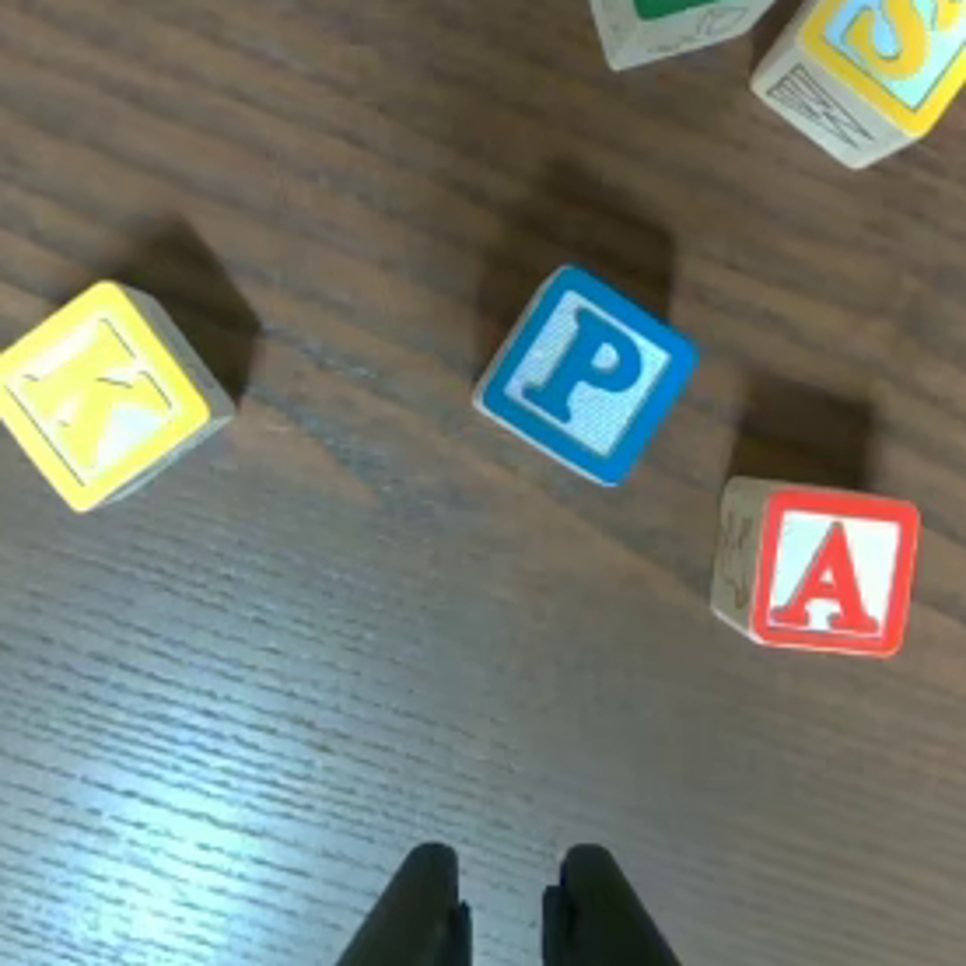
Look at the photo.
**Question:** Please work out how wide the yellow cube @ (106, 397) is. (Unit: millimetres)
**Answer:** 33 millimeters

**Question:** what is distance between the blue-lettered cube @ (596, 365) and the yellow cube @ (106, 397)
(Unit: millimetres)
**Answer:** 86 millimeters

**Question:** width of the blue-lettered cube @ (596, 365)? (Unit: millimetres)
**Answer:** 31 millimeters

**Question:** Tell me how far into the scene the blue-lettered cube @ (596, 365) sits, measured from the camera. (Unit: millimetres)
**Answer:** 203 millimeters

